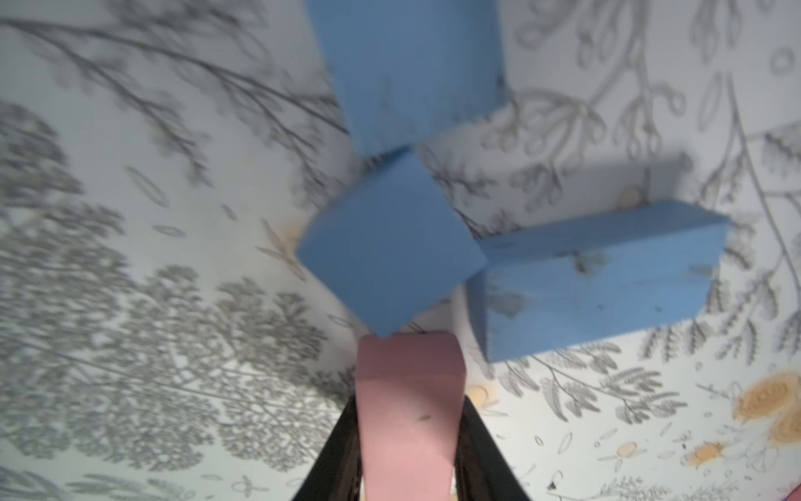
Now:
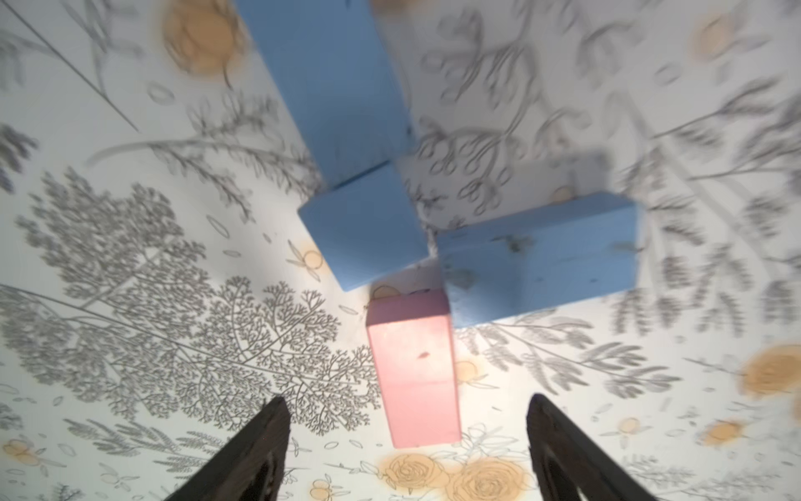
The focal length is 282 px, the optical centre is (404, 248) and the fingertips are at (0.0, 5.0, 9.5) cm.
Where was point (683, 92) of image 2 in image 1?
[789, 88]
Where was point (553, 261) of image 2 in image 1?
[622, 285]
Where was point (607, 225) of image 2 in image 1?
[690, 245]
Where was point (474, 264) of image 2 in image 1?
[529, 285]
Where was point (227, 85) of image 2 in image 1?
out of view
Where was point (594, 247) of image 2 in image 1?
[670, 271]
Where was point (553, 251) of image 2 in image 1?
[625, 272]
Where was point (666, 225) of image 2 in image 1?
[726, 245]
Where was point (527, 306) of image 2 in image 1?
[576, 338]
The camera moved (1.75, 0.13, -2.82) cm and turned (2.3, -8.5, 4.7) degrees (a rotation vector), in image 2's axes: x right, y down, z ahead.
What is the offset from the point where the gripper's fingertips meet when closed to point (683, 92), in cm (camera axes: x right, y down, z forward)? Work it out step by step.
Same point in image 1: (789, 88)
Lens distortion: small
With the camera's turn undone = (789, 88) rotated by (-2.3, 8.5, -4.7) degrees = (906, 24)
Parallax in x = 906 - 683 = 223 px
Pixels from centre = 906 - 404 = 502 px
Depth = (focal length * move right - pixels from centre * move ahead) / parallax = (282 * 1.75 - 502 * (-2.82)) / 223 = (493.5 - (-1415.64)) / 223 = 1909.14 / 223 = 8.6 cm
Right of the camera ~ 8.5 cm
Down from the camera ~ -4.5 cm
Offset = (right, down, depth) - fingertips = (8.5, -4.5, 8.6) - (0.0, 5.0, 9.5) = (8.5, -9.5, -0.9) cm
Would the fingertips close on that exact spot? no
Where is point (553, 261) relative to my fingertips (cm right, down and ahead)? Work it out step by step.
Same point in image 1: (622, 285)
Lens distortion: small
With the camera's turn undone = (622, 285) rotated by (-2.3, 8.5, -4.7) degrees = (703, 280)
Parallax in x = 703 - 553 = 150 px
Pixels from centre = 703 - 404 = 299 px
Depth = (focal length * move right - pixels from centre * move ahead) / parallax = (282 * 1.75 - 299 * (-2.82)) / 150 = (493.5 - (-843.18)) / 150 = 1336.68 / 150 = 8.9 cm
Right of the camera = (x - centre x) * depth / focal length = (553 - 404) * 8.9 / 282 = 4.7 cm
Down from the camera = (y - centre y) * depth / focal length = (261 - 248) * 8.9 / 282 = 0.4 cm
Offset = (right, down, depth) - fingertips = (4.7, 0.4, 8.9) - (0.0, 5.0, 9.5) = (4.7, -4.6, -0.6) cm
Would the fingertips close on that exact spot? no
